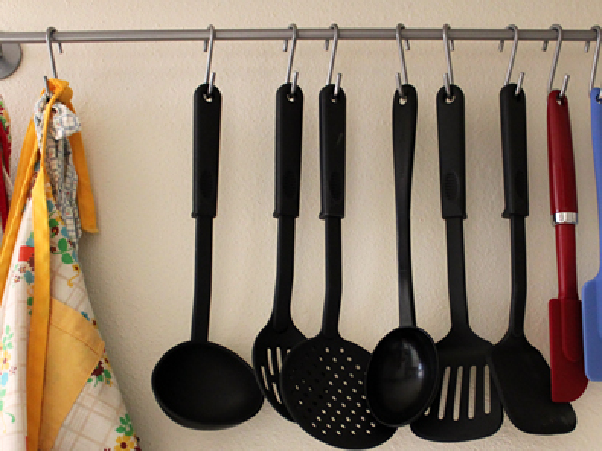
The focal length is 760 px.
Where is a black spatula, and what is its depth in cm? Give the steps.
Pixel: (461, 343)
Opposite edges: (451, 84), (461, 441)
Apparent span = √((461 - 451)² + (441 - 84)²) = 357 px
Actual span ≈ 30.3 cm
Depth = focal length × actual span / apparent span = 760 × 30.3 / 357 = 64.5 cm
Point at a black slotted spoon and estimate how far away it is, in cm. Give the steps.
Pixel: (326, 352)
Opposite edges: (329, 84), (333, 444)
Apparent span = √((333 - 329)² + (444 - 84)²) = 360 px
Actual span ≈ 30.3 cm
Depth = focal length × actual span / apparent span = 760 × 30.3 / 360 = 64.0 cm
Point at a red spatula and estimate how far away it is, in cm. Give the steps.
Pixel: (563, 221)
Opposite edges: (557, 90), (569, 401)
Apparent span = √((569 - 557)² + (401 - 90)²) = 311 px
Actual span ≈ 26.4 cm
Depth = focal length × actual span / apparent span = 760 × 26.4 / 311 = 64.5 cm
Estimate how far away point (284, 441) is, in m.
0.672
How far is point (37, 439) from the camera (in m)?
0.599
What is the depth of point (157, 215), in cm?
68.2
